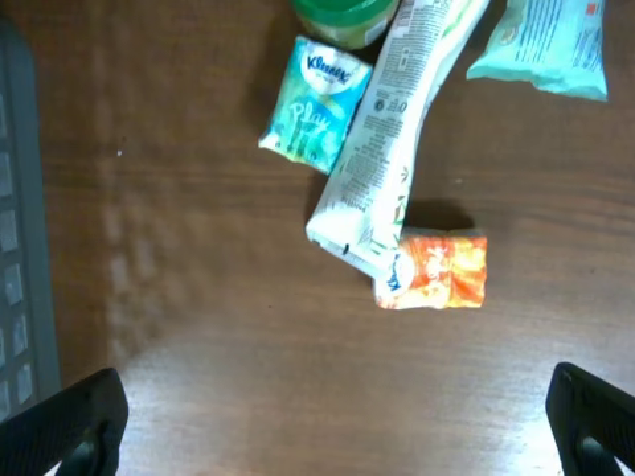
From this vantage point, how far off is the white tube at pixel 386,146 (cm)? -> 25.5 cm
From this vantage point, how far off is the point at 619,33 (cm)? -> 26.8 cm
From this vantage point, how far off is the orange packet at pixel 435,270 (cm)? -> 28.6 cm
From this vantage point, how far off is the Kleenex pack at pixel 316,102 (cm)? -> 26.8 cm
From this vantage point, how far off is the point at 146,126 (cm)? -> 31.9 cm
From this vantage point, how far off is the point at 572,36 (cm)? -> 23.2 cm
